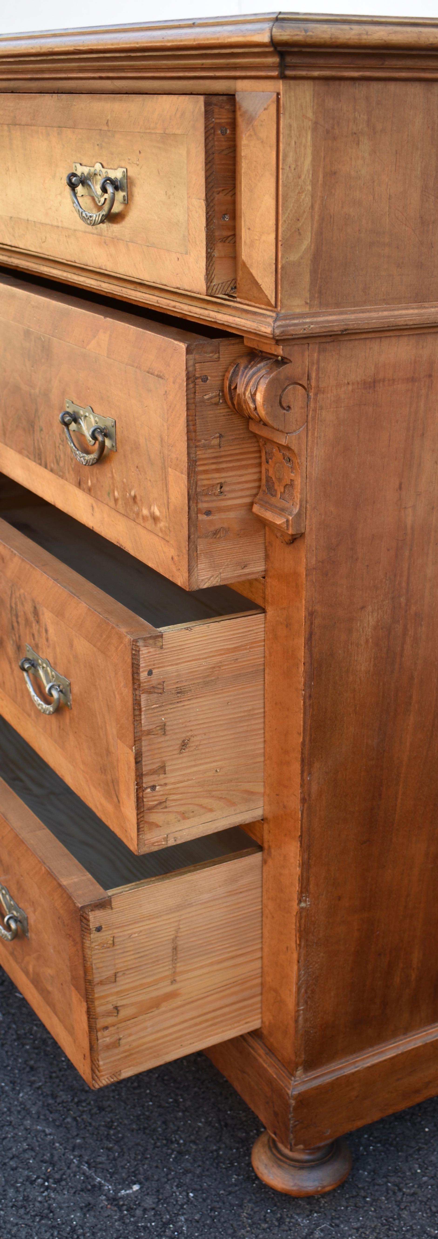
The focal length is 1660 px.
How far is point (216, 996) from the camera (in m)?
1.684
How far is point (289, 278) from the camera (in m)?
1.342
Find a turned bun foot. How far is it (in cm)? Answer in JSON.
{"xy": [301, 1166], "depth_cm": 172.9}
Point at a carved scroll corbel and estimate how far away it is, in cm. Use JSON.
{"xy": [274, 435], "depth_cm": 142.3}
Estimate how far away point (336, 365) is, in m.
1.409
